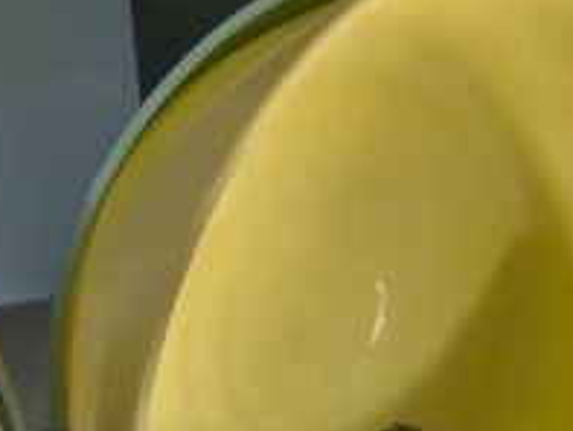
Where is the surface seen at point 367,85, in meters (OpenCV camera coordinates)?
(0.010, -0.016, 0.119)

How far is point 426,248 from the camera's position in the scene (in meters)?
0.134

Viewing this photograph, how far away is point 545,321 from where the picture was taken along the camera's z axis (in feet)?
0.456

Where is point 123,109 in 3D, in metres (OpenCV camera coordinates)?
(-0.031, -0.020, 0.174)

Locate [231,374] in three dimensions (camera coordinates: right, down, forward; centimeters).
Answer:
(-0.7, 2.0, 12.4)

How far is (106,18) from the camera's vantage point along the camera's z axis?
0.559 ft

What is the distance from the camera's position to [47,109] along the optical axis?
171 mm

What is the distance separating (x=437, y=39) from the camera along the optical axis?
0.382 feet

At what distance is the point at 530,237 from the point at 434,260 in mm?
14

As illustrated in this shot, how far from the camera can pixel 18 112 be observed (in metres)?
0.170

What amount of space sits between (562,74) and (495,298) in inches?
1.37

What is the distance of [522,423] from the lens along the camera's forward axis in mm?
141

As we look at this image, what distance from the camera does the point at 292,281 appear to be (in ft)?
0.416

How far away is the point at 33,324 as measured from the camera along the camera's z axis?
0.589 ft
